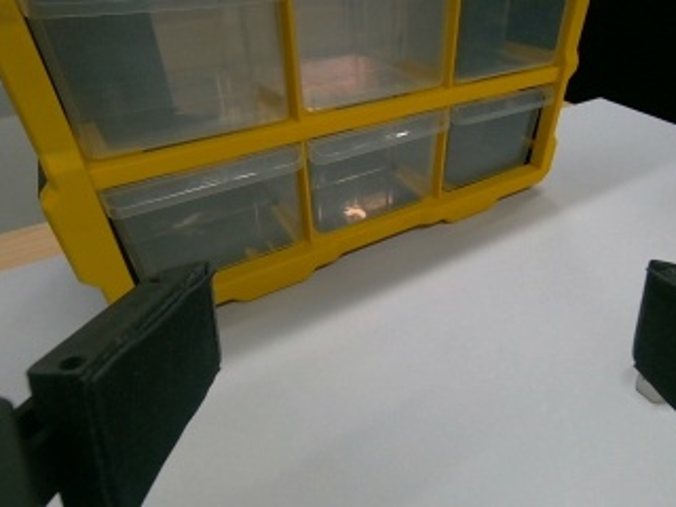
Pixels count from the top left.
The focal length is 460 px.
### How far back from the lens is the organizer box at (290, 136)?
0.289 m, roughly.

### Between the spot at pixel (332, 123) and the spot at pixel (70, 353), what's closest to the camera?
The spot at pixel (70, 353) is nearer the lens.

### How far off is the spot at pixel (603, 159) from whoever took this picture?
The camera is 0.493 m from the spot at pixel (603, 159).

